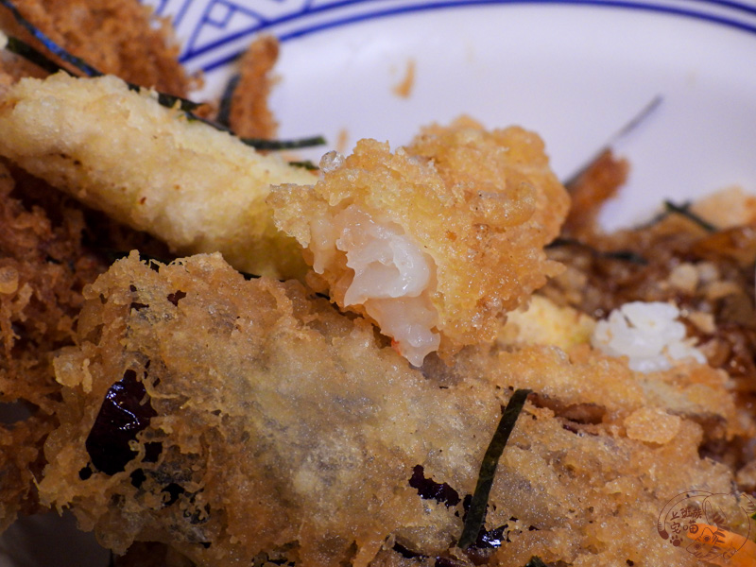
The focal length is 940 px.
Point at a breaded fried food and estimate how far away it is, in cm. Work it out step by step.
Pixel: (430, 232)
Edge pixels: (305, 249), (563, 215)
Apparent span = sqrt((563 - 305)^2 + (249 - 215)^2) = 260 px
Actual span ≈ 3.4 cm
Distance from the camera = focal length * actual span / apparent span = 940 * 3.4 / 260 = 12.3 cm
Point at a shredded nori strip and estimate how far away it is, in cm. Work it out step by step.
Pixel: (489, 469)
Edge pixels: (461, 548), (520, 389)
Apparent span = sqrt((520 - 461)^2 + (548 - 389)^2) = 170 px
Actual span ≈ 2.2 cm
Distance from the camera = focal length * actual span / apparent span = 940 * 2.2 / 170 = 12.2 cm
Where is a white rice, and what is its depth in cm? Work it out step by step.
Pixel: (645, 336)
Edge pixels: (595, 327), (705, 357)
Apparent span = sqrt((705 - 595)^2 + (357 - 327)^2) = 114 px
Actual span ≈ 2.1 cm
Distance from the camera = focal length * actual span / apparent span = 940 * 2.1 / 114 = 17.3 cm
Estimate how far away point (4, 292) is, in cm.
13.3
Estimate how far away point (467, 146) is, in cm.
14.6
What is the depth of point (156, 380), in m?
0.118
